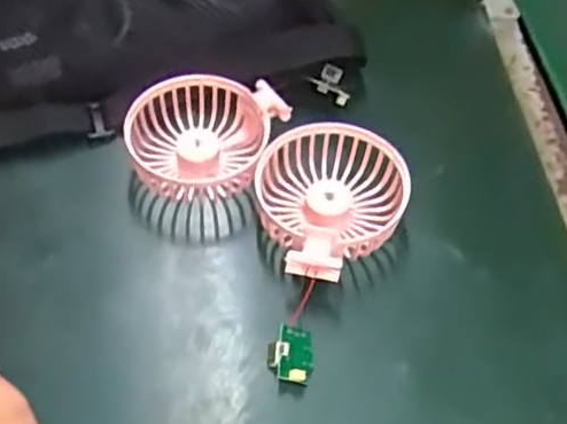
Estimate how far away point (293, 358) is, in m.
0.39
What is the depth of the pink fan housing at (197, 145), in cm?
46.9
